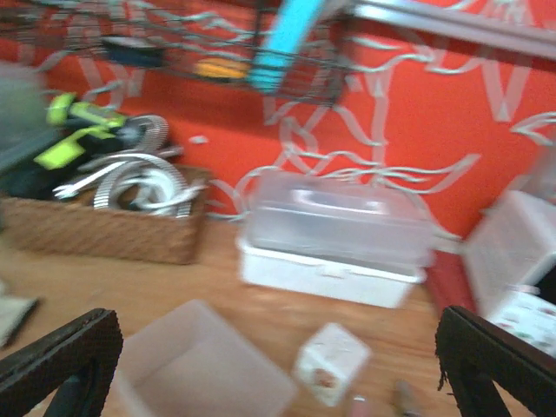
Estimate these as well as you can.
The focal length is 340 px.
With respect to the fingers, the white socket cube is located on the right.
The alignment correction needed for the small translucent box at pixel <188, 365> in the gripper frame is 10.1 centimeters left and 25.3 centimeters down.
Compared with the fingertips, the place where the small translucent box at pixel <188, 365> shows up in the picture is lower.
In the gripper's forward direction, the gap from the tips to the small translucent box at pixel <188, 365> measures 18.1 centimeters.
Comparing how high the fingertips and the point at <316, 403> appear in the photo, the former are higher.
